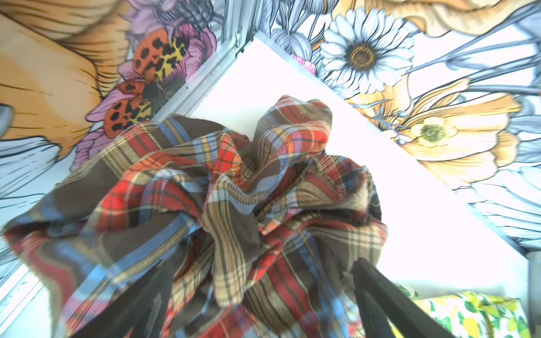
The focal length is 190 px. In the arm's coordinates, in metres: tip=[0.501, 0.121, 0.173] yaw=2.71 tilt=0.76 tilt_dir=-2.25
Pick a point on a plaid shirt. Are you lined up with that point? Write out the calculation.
Plaid shirt: at (260, 215)
Spot straight below the gripper: (250, 258)
Gap right in the picture ≈ 0.007 m
Gap up in the picture ≈ 0.026 m
Picture right, in the arm's axes = (cos(yaw), sin(yaw)) = (cos(2.71), sin(2.71)) = (-0.908, 0.418)
Picture up, in the arm's axes = (-sin(yaw), cos(yaw)) = (-0.418, -0.908)
Move = gap right × picture right + gap up × picture up = 0.007 × (-0.908, 0.418) + 0.026 × (-0.418, -0.908) = (-0.017, -0.021) m
Goal = tip + move = (0.501, 0.121) + (-0.017, -0.021) = (0.484, 0.100) m
Length of the move = √((-0.017)² + (-0.021)²) = 0.027 m
Lined up (within 0.02 m)? 0.027 ≥ 0.02, so no
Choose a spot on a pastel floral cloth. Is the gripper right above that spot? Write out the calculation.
Pastel floral cloth: at (474, 315)
Spot straight below the gripper: (250, 258)
Gap right in the picture ≈ 0.365 m
Gap up in the picture ≈ -0.108 m
Picture right, in the arm's axes = (cos(yaw), sin(yaw)) = (cos(2.71), sin(2.71)) = (-0.908, 0.418)
Picture up, in the arm's axes = (-sin(yaw), cos(yaw)) = (-0.418, -0.908)
Move = gap right × picture right + gap up × picture up = 0.365 × (-0.908, 0.418) + (-0.108) × (-0.418, -0.908) = (-0.286, 0.251) m
Goal = tip + move = (0.501, 0.121) + (-0.286, 0.251) = (0.215, 0.372) m
Length of the move = √((-0.286)² + 0.251²) = 0.381 m
Lined up (within 0.02 m)? 0.381 ≥ 0.02, so no
